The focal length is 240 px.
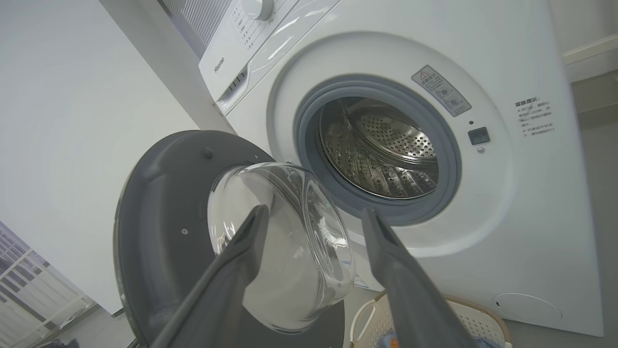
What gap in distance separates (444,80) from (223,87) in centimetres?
43.4

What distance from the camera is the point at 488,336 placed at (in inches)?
17.24

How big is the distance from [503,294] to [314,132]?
1.593 ft

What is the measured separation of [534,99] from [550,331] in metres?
0.476

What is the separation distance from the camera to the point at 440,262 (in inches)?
18.62

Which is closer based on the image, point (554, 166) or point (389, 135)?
point (554, 166)

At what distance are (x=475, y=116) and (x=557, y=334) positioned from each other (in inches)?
18.35

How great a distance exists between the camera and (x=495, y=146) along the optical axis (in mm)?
304

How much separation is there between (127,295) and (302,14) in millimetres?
380

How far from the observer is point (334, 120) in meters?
0.696

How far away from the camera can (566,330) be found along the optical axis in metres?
0.396

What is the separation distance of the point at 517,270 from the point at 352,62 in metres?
0.429

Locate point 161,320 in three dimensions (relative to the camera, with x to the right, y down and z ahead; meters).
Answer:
(-0.125, 0.125, 0.200)

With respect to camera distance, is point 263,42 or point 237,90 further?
point 237,90

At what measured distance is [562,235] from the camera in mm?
304

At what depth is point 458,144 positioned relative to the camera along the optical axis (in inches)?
13.07

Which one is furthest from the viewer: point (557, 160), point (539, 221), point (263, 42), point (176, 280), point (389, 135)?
point (389, 135)

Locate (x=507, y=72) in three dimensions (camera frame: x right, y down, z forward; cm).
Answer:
(20.7, -10.5, 24.0)

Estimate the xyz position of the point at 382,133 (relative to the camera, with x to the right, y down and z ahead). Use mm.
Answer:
(236, -126, 750)

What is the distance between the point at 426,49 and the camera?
28.0 cm

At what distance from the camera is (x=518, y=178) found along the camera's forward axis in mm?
296

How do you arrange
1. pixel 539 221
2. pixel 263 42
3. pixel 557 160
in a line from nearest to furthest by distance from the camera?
pixel 557 160 < pixel 539 221 < pixel 263 42
